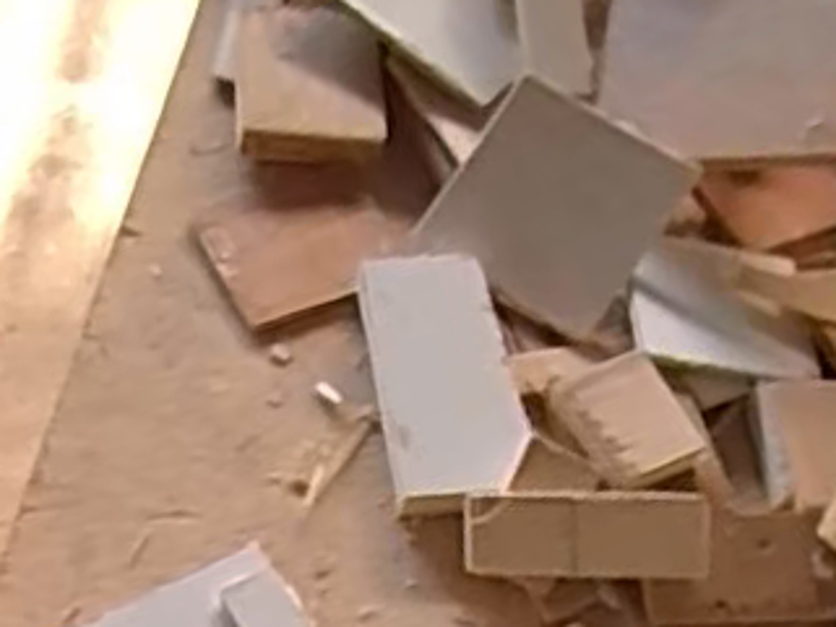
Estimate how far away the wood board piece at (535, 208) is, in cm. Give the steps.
Edge pixels: (442, 185), (627, 299)
True size ≈ 8.5 cm
Apparent size = √((627 − 442)² + (299 − 185)²) = 217 px
Focal length ≈ 1530 px
Distance = focal length × true size / apparent size = 1530 × 8.5 / 217 = 59.9 cm
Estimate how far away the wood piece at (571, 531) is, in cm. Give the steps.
Edge pixels: (463, 536), (711, 536)
True size ≈ 8.3 cm
Apparent size = 711 − 463 = 248 px
Distance = focal length × true size / apparent size = 1530 × 8.3 / 248 = 51.2 cm
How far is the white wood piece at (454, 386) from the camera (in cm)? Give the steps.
Edge pixels: (409, 254), (461, 512)
True size ≈ 9.6 cm
Apparent size = √((461 − 409)² + (512 − 254)²) = 263 px
Distance = focal length × true size / apparent size = 1530 × 9.6 / 263 = 55.8 cm
